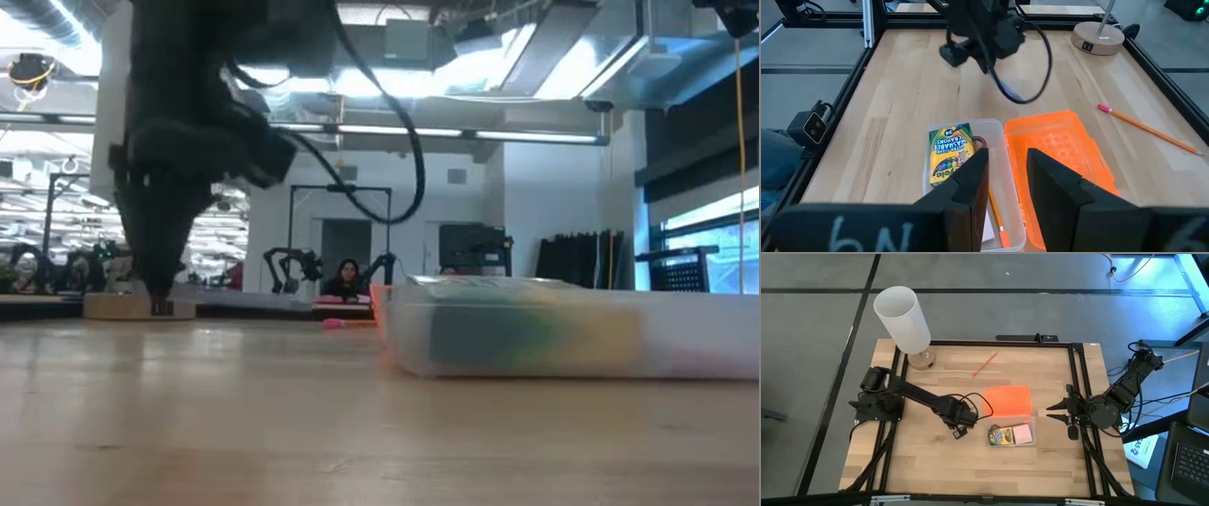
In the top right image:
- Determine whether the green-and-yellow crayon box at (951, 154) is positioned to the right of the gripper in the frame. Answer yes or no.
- No.
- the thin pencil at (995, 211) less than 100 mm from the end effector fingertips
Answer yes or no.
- No.
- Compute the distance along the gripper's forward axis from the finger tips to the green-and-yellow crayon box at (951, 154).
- Around 0.216 m.
